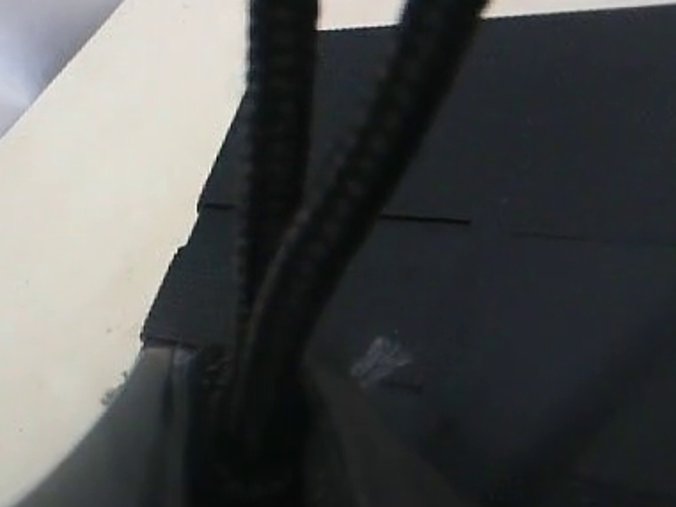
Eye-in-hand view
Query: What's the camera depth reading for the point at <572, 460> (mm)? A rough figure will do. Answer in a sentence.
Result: The camera is 158 mm from the point at <572, 460>.
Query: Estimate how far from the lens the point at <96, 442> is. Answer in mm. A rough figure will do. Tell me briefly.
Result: Roughly 88 mm from the viewpoint.
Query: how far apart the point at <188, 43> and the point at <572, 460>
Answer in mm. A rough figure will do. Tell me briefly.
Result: Best guess: 302 mm.
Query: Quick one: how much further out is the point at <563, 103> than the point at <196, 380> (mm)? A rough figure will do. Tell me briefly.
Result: About 94 mm.
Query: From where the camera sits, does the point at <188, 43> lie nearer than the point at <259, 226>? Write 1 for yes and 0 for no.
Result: 0
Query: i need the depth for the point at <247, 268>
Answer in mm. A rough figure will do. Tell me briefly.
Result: Looks like 100 mm.
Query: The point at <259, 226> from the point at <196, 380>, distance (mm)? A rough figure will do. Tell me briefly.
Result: Estimated: 22 mm.
